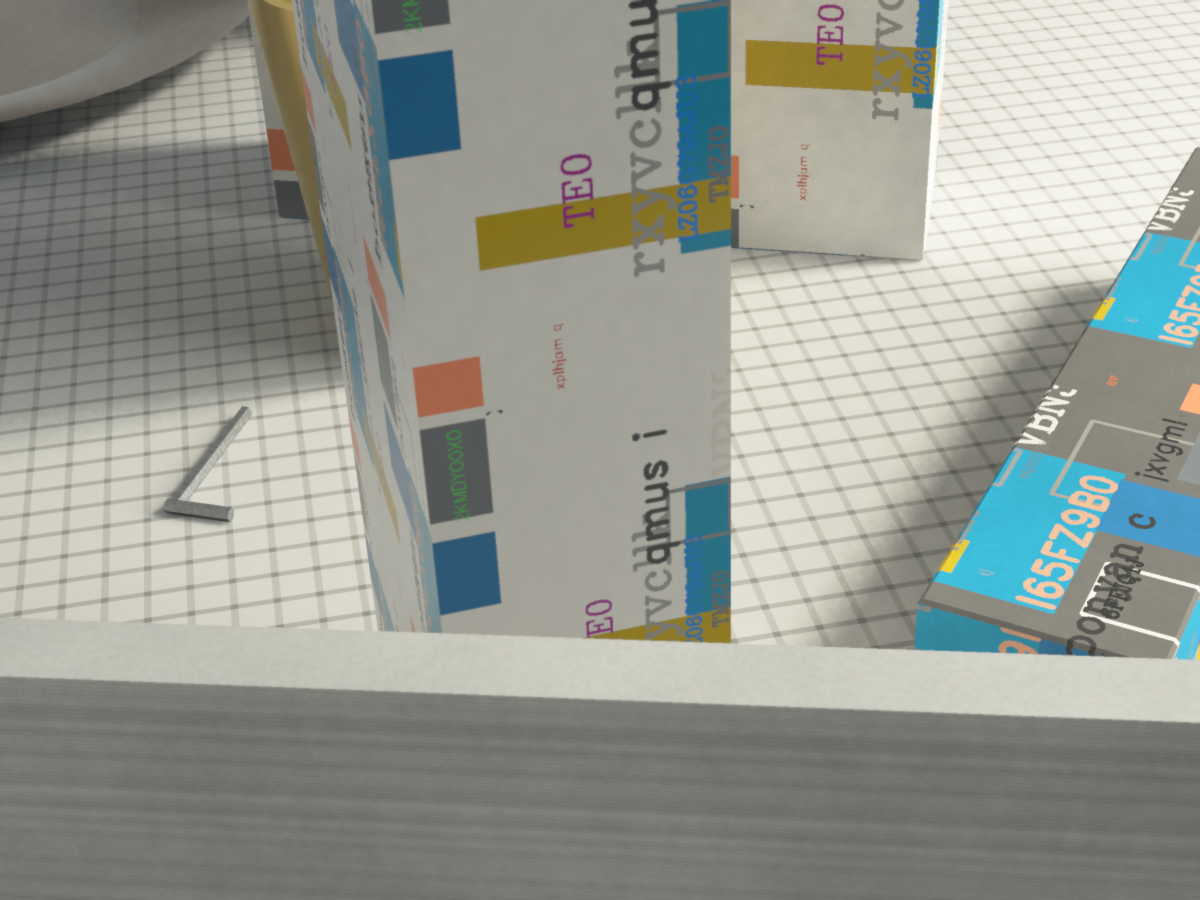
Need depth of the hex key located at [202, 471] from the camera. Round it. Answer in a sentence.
From the lens, the hex key located at [202, 471] is about 18 inches away.
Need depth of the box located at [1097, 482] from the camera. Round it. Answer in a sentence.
From the lens, the box located at [1097, 482] is about 15 inches away.
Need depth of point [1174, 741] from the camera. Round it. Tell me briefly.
From the lens, point [1174, 741] is about 8 inches away.
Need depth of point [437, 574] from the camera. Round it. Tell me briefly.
From the lens, point [437, 574] is about 10 inches away.
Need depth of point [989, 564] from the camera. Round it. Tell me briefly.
From the lens, point [989, 564] is about 14 inches away.
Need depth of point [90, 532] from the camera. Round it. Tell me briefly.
From the lens, point [90, 532] is about 17 inches away.
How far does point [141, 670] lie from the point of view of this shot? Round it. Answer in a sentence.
As far as I can tell, point [141, 670] is 8 inches from the camera.
